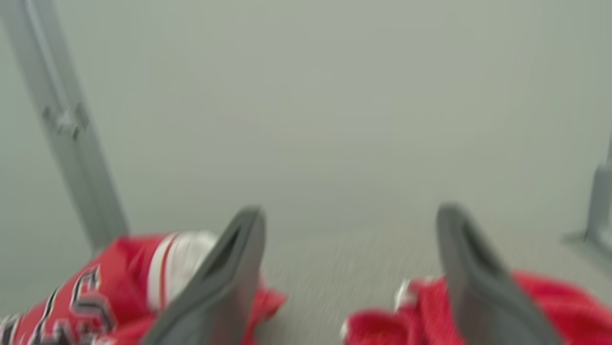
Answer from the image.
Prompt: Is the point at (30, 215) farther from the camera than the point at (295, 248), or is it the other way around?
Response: the point at (30, 215)

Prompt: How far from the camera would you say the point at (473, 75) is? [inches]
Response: 30.4 inches

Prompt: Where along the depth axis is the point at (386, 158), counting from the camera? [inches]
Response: 31.8 inches

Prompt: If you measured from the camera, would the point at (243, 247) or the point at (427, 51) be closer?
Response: the point at (243, 247)

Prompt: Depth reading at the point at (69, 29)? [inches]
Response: 26.9 inches

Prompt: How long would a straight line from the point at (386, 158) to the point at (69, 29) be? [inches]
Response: 22.2 inches

